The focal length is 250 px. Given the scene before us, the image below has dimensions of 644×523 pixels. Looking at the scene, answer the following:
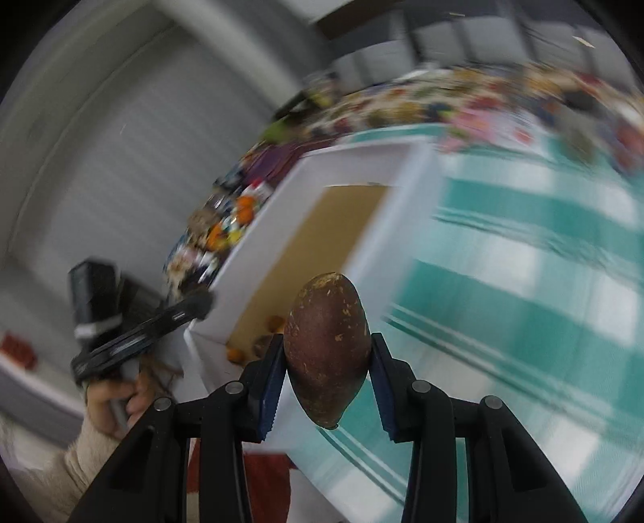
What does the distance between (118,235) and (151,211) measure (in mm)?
529

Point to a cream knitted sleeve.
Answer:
[52,471]

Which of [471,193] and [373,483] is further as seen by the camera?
[471,193]

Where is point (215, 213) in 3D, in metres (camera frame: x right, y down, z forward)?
(-0.621, -0.354, 1.266)

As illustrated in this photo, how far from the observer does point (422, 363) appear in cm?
26.4

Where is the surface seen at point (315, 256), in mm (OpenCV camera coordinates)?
(-19, -38, 469)

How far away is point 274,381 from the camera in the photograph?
0.09m

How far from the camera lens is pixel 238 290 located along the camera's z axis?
0.50m

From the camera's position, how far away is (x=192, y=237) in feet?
4.08

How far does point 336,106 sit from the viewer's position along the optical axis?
1217 mm

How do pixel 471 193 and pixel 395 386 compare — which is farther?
pixel 471 193

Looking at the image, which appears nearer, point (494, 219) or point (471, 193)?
point (494, 219)

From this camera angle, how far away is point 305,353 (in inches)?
3.82

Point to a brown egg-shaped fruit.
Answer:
[327, 345]

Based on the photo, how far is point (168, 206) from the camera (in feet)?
8.02

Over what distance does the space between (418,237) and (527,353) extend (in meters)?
0.21

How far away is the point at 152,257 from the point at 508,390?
3.34 metres

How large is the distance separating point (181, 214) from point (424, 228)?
9.899 feet

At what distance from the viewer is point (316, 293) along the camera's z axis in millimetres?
101
